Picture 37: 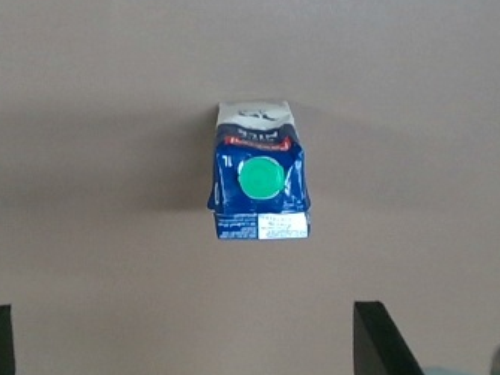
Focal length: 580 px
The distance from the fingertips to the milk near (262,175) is 27.4 centimetres.
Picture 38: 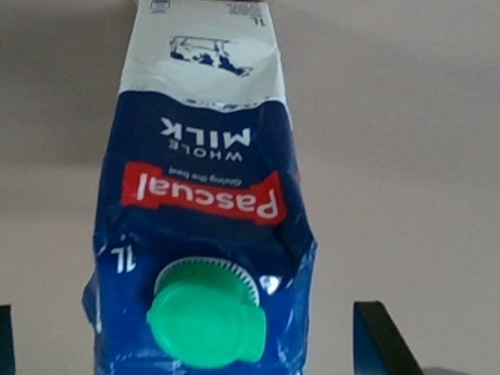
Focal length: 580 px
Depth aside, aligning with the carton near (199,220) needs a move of 0.4 centimetres right and 2.2 centimetres up.
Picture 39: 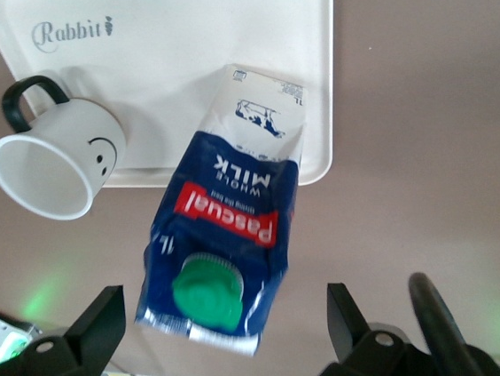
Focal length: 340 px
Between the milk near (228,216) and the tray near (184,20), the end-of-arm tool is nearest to the milk.
